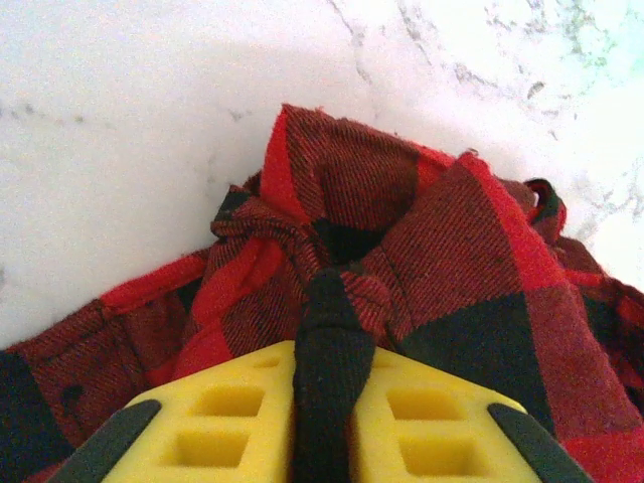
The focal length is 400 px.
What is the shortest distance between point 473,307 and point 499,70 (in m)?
0.128

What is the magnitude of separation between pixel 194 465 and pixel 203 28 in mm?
97

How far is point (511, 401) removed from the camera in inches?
2.59

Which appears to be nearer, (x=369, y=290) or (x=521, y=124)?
(x=369, y=290)

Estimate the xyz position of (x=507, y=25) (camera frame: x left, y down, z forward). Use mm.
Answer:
(-81, -92, 168)

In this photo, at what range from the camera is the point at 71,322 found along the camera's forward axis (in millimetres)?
93

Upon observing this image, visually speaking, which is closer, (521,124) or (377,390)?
(377,390)

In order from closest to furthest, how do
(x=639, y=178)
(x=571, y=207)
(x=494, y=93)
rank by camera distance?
(x=494, y=93) < (x=571, y=207) < (x=639, y=178)

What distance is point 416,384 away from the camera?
71 millimetres

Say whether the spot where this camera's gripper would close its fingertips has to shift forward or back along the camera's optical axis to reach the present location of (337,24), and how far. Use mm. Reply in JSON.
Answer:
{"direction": "forward", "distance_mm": 25}

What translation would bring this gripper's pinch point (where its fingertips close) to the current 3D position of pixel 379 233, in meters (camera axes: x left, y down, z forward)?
(-0.014, -0.031, 0.003)

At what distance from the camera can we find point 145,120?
9.5 cm

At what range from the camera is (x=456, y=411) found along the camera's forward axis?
0.213ft

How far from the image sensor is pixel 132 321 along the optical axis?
98mm

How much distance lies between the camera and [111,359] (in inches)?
3.81

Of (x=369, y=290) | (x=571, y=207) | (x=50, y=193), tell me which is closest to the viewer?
(x=369, y=290)

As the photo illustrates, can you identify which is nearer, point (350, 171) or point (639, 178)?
point (350, 171)

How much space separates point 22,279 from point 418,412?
0.089m

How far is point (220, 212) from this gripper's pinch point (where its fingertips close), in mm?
45

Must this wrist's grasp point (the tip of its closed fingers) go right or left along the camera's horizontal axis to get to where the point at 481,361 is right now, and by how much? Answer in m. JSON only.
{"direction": "right", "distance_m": 0.037}

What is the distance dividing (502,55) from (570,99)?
2.77 inches

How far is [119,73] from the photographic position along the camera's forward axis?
90 millimetres

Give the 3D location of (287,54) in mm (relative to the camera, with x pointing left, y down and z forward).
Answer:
(10, -53, 113)

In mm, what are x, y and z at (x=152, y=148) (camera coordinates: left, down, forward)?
(42, -23, 98)

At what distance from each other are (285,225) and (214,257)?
0.069 feet

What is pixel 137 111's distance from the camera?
9.4cm
